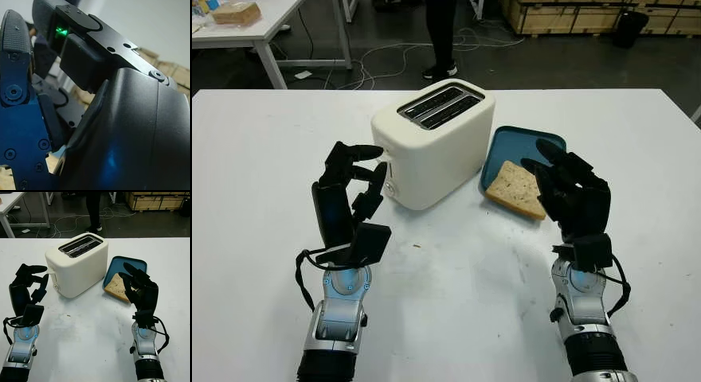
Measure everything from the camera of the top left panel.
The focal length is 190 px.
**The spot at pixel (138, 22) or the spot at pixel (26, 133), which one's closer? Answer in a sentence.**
The spot at pixel (26, 133) is nearer the lens.

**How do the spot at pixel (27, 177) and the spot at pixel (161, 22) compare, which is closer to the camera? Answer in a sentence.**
The spot at pixel (27, 177) is nearer.

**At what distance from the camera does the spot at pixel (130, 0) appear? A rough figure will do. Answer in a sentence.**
The camera is 3.3 m from the spot at pixel (130, 0).

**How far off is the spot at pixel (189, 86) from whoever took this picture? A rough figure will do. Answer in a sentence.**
The depth is 3.5 m.

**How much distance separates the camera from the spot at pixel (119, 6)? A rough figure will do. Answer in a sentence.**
I'd estimate 3.3 m.

